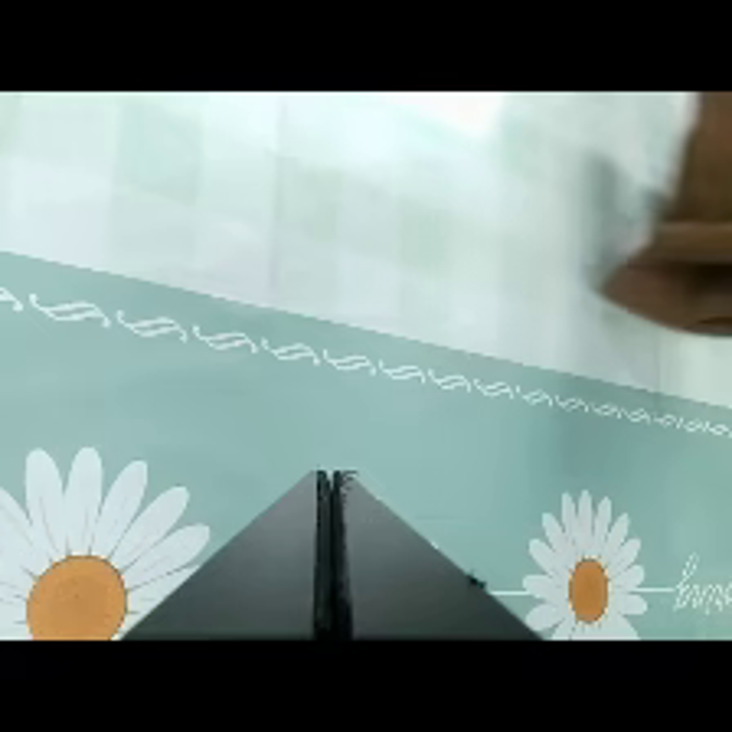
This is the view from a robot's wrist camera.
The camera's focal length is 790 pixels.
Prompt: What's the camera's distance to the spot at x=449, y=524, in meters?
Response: 0.423 meters

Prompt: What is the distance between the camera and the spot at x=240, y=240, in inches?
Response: 14.4 inches

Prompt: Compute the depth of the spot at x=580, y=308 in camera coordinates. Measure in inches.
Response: 20.3 inches

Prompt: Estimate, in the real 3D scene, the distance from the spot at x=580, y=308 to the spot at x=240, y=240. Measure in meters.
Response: 0.255 meters

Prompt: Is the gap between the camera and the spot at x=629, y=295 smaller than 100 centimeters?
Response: yes

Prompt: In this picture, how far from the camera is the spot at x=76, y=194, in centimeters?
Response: 32.1 centimeters

